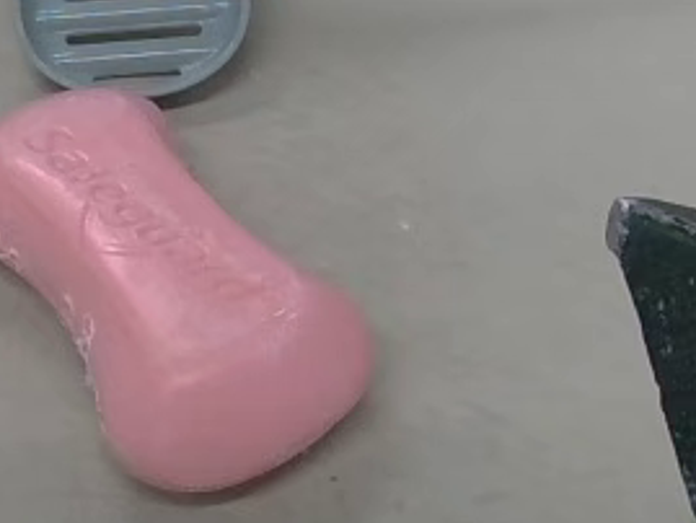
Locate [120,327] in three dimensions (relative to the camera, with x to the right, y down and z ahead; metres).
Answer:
(-0.036, 0.011, 0.160)

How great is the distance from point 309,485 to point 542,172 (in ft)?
0.30

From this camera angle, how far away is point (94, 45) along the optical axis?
0.23m

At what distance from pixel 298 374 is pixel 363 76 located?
99 mm

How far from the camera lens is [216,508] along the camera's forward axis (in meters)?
0.17

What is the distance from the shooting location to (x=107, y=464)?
16.7cm

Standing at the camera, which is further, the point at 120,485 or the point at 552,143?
the point at 552,143

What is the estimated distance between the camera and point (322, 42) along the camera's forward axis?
247 mm

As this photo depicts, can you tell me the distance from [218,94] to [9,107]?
48mm

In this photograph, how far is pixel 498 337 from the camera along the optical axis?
195 mm

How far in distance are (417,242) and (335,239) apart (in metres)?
0.02

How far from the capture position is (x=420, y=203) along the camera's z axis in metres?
0.22

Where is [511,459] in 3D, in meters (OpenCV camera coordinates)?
(0.026, 0.032, 0.179)

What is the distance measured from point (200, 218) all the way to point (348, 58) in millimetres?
85

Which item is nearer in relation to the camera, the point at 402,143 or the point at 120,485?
the point at 120,485

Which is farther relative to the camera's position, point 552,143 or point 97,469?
point 552,143

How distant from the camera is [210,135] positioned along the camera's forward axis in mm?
221

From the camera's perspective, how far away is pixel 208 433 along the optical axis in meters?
0.16

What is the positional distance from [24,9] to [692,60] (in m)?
0.16

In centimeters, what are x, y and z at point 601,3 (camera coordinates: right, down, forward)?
(6.5, -6.7, 27.1)

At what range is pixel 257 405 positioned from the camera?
15.9cm
